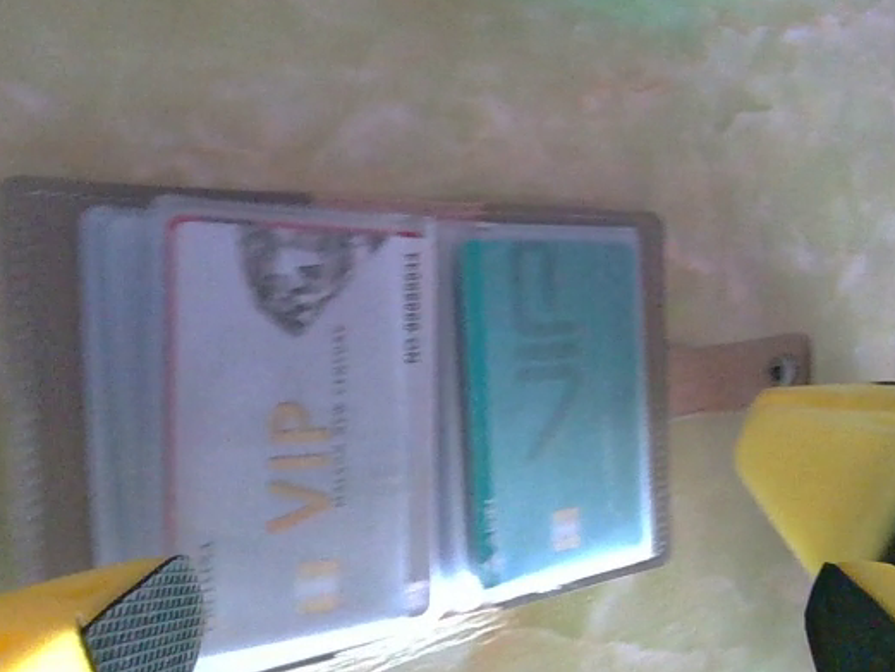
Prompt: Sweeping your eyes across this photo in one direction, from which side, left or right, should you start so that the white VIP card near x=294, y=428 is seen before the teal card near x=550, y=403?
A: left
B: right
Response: A

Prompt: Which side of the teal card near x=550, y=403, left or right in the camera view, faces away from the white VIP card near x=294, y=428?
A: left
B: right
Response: B

